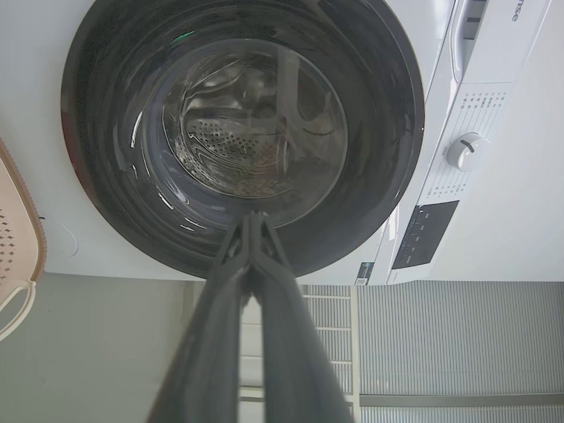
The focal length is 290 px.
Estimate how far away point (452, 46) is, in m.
0.346
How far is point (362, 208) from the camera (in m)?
0.444
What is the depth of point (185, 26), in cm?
34.2
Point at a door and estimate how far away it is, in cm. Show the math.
Location: (105, 175)
Edges: (64, 138), (421, 138)
Size in pixels = 421 − 64 = 357 px
True size ≈ 48.8 cm
Distance from the camera = focal length × true size ÷ size in pixels = 290 × 48.8 ÷ 357 = 39.6 cm
